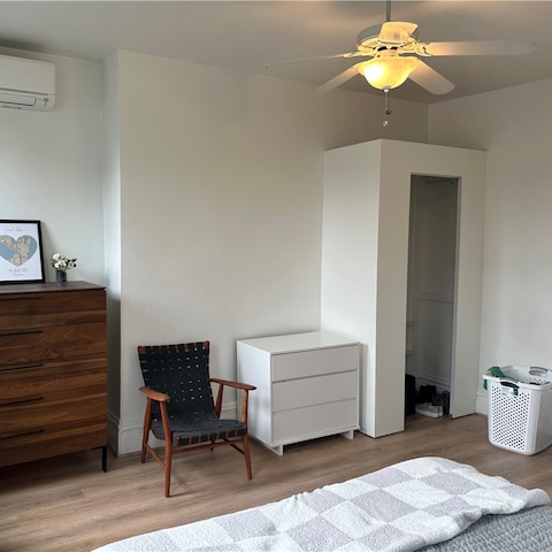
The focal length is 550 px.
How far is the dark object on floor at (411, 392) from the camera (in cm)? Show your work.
Edge pixels: (410, 374), (410, 415)
Real size ≈ 33.9 cm
Apparent size = 415 - 374 = 41 px
Distance = focal length × real size / apparent size = 550 × 33.9 / 41 = 454.8 cm
